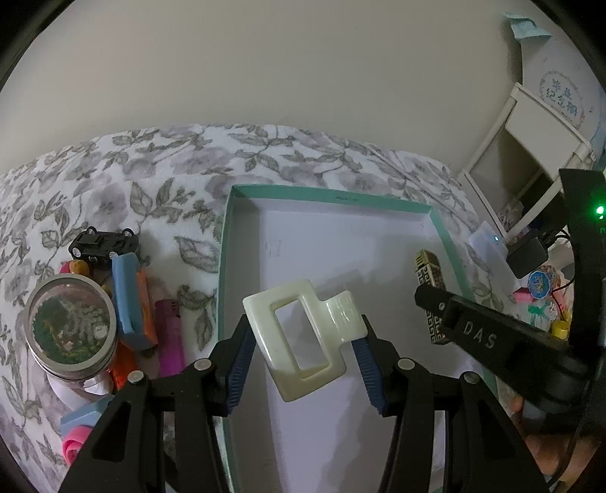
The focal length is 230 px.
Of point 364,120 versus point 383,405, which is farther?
point 364,120

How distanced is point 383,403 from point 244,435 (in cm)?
11.3

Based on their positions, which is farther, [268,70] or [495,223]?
[495,223]

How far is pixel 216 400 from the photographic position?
0.207ft

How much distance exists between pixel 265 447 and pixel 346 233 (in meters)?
0.20

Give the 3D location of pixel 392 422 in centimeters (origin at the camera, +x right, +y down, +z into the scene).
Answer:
(7.1, 12.7, 14.1)

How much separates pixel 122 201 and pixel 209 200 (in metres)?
0.11

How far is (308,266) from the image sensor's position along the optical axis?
0.20 m

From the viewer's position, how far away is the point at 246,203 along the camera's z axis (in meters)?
0.21

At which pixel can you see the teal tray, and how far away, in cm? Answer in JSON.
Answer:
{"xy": [224, 266], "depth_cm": 16.5}

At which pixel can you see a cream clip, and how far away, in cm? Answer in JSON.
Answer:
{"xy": [303, 334], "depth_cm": 16.6}

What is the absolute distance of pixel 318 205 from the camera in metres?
0.23

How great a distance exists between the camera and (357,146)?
33.9cm

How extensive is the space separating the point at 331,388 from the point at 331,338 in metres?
0.07

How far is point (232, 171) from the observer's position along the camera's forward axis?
248 millimetres

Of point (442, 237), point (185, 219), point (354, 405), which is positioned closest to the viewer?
point (354, 405)

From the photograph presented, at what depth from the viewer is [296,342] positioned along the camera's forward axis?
0.16 m

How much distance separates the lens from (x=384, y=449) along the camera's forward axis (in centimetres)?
12.8

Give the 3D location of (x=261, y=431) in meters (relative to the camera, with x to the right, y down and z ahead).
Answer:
(-0.027, 0.115, 0.125)
